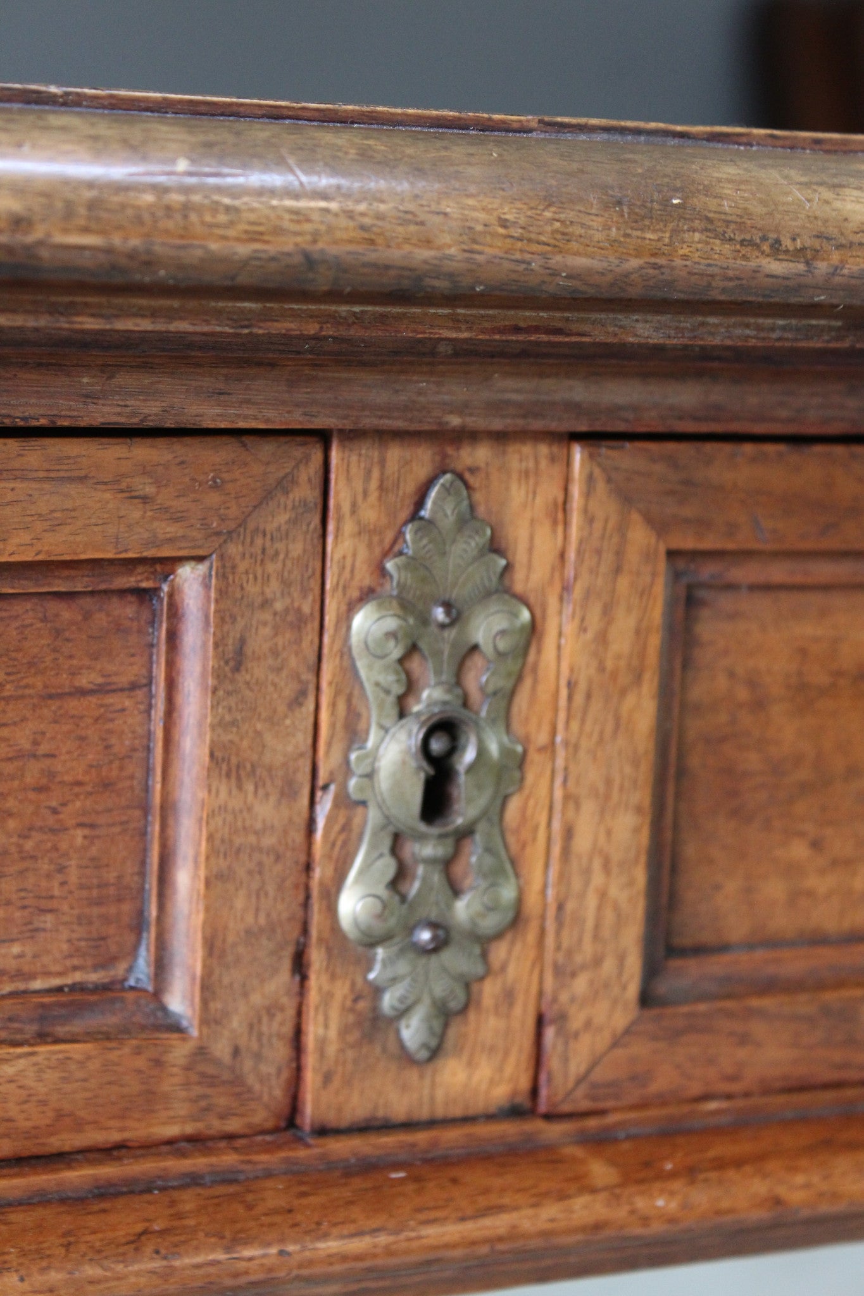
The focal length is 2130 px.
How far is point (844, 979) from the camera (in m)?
0.382
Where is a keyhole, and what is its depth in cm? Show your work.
Position in the image: (443, 774)
Opposite edges: (439, 827), (446, 718)
Size in the image = √((446 - 439)² + (827 - 718)²) = 109 px
True size ≈ 1.8 cm
Depth = focal length × true size / size in the image = 2130 × 1.8 / 109 = 35.2 cm
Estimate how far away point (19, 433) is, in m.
0.321
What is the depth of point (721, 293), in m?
0.315
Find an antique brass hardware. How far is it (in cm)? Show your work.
Position in the image: (433, 769)
Opposite edges: (417, 1059), (454, 473)
Size in the image = √((454 - 417)² + (1059 - 473)²) = 587 px
True size ≈ 9.5 cm
Depth = focal length × true size / size in the image = 2130 × 9.5 / 587 = 34.5 cm
